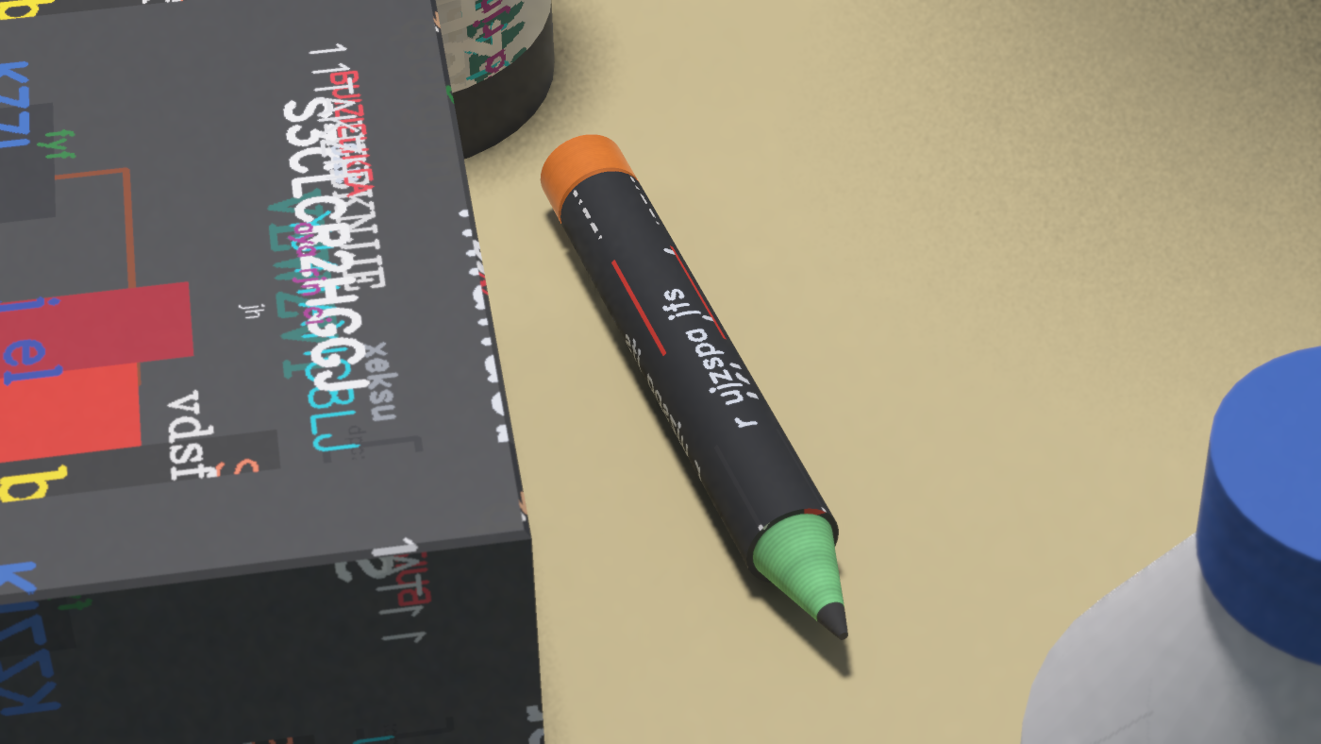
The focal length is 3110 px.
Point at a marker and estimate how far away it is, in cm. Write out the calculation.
Location: (697, 377)
Edges: (665, 412), (745, 367)
Size in pixels = sqrt((745 - 665)^2 + (412 - 367)^2) = 92 px
Real size: about 1.4 cm
Distance from the camera = focal length * real size / size in pixels = 3110 * 1.4 / 92 = 47.3 cm
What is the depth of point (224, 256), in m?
0.40
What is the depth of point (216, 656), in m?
0.37
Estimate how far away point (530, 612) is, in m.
0.37
